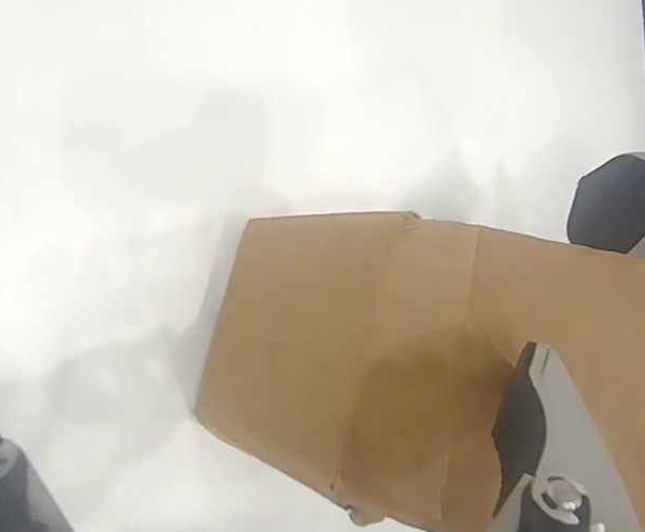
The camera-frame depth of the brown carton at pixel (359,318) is 15.2 centimeters.
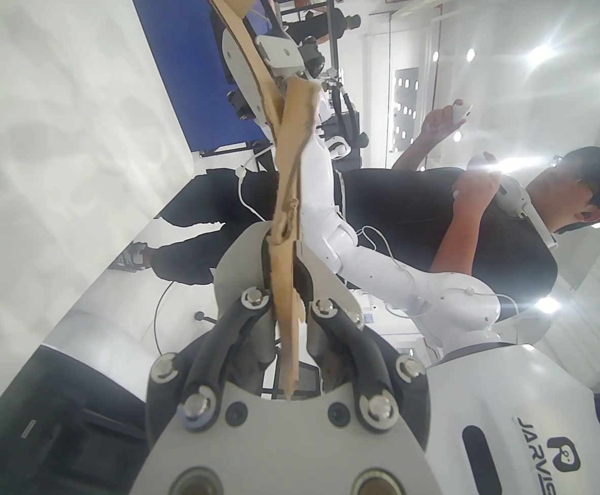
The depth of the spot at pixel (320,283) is 10.3 centimeters.
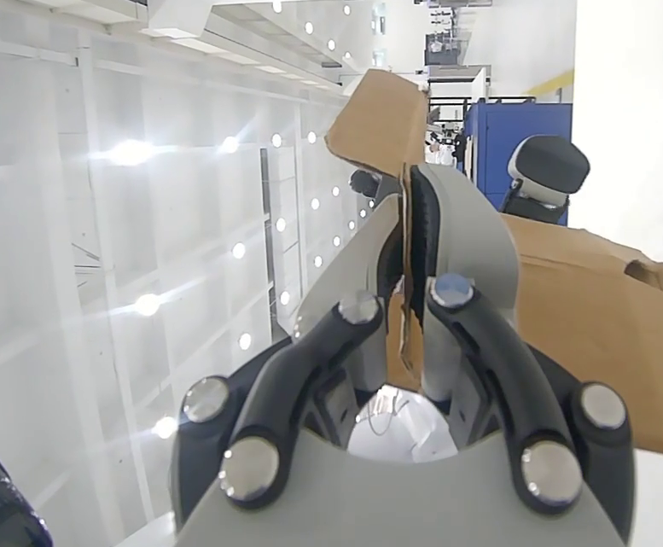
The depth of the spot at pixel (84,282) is 381.8 centimeters.
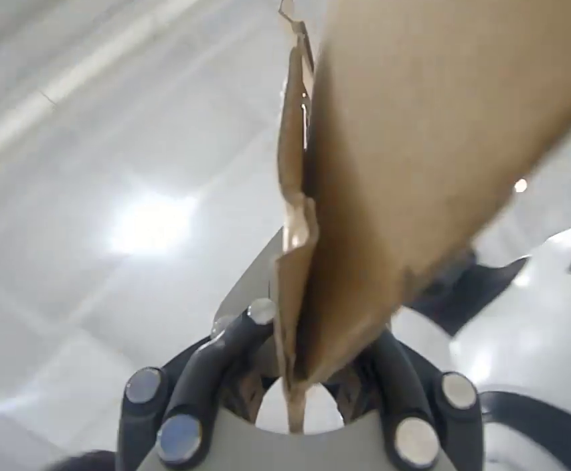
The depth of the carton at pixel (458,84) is 4.8 centimeters.
